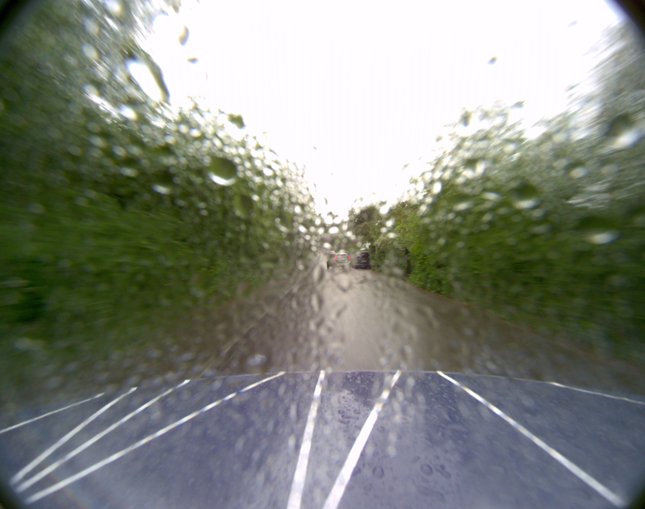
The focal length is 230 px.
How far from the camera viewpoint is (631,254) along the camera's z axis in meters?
2.69

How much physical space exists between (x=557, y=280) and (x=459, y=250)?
2993 millimetres

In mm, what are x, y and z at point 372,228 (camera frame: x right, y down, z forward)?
(4496, -2593, 20811)

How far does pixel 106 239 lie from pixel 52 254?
904 millimetres

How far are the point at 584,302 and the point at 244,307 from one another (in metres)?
7.13

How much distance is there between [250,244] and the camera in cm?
937

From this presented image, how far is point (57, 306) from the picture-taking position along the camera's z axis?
8.90ft

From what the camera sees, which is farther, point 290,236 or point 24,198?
point 290,236

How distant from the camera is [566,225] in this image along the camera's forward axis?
4.03m

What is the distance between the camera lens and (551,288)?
157 inches

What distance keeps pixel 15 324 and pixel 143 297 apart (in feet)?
7.54

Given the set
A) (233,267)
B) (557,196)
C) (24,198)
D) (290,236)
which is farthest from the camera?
(290,236)

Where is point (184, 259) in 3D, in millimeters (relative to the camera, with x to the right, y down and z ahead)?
(-2897, 57, 4693)

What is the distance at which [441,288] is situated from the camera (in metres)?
7.69

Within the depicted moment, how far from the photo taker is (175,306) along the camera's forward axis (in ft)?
15.2

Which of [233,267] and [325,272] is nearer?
[233,267]

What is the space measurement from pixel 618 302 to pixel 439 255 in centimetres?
485

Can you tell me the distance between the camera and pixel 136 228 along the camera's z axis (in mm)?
4531

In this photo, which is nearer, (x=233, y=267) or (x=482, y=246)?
(x=482, y=246)

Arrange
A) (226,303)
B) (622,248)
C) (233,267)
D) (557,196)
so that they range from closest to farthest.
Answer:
1. (622,248)
2. (557,196)
3. (226,303)
4. (233,267)

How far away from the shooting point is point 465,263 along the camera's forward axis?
6167 millimetres

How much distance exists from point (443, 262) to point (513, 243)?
276cm

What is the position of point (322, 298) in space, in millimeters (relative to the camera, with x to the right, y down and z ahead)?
(-56, 1553, 8551)
